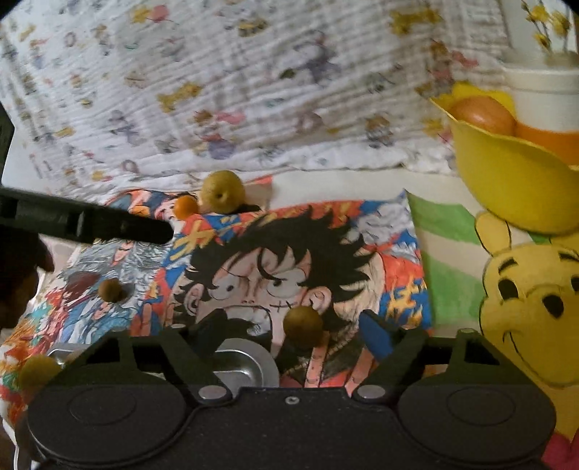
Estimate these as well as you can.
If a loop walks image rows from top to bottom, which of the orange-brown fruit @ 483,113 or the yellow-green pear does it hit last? the yellow-green pear
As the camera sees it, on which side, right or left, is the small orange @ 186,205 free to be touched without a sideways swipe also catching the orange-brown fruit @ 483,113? left
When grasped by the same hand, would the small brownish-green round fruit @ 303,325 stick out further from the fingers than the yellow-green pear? no
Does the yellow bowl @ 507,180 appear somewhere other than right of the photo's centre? no
